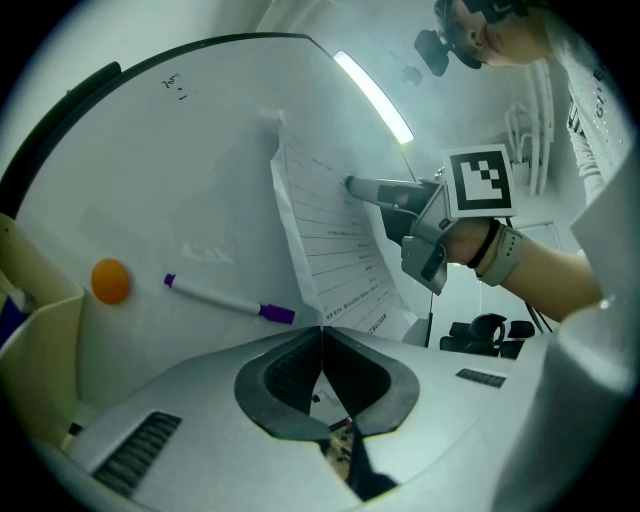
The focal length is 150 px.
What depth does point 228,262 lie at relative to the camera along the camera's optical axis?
104 millimetres

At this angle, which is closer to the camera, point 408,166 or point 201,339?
point 201,339

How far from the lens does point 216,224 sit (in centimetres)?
10.0

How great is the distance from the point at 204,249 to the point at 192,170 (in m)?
0.064

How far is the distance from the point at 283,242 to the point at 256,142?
0.355 feet

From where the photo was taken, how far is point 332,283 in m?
0.157

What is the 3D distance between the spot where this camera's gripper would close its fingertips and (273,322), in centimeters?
4.9

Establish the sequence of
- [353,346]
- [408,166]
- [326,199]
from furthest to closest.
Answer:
[408,166] → [326,199] → [353,346]

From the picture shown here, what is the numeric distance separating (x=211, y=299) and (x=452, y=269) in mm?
2569

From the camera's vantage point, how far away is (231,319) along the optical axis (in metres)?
0.100

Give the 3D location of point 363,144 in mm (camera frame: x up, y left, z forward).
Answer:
(259, -104, 298)

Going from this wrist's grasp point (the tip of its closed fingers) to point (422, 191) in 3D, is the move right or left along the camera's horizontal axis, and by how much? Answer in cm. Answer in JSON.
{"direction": "right", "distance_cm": 11.7}

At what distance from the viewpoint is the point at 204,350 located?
8.3 centimetres

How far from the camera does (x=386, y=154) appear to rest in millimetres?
404

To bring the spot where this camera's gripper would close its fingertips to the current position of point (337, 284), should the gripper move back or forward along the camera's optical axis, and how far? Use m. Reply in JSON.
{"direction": "forward", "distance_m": 0.050}

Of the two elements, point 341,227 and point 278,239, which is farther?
point 341,227

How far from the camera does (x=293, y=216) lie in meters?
0.147

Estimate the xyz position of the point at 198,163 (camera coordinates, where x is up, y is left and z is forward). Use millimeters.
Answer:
(74, 96, 91)

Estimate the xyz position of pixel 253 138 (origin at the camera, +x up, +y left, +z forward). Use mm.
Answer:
(120, 67, 125)

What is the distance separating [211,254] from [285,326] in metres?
0.087

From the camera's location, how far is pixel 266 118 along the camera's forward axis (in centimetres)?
13.5

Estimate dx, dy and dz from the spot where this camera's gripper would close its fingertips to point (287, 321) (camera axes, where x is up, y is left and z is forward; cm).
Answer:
(-0.7, 3.7, 2.1)

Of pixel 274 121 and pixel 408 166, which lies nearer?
pixel 274 121

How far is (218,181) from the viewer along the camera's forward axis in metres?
0.102

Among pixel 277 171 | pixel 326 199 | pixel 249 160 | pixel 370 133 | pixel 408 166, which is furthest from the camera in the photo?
pixel 408 166

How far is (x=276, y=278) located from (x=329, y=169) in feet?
0.544

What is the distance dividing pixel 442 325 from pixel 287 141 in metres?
2.447
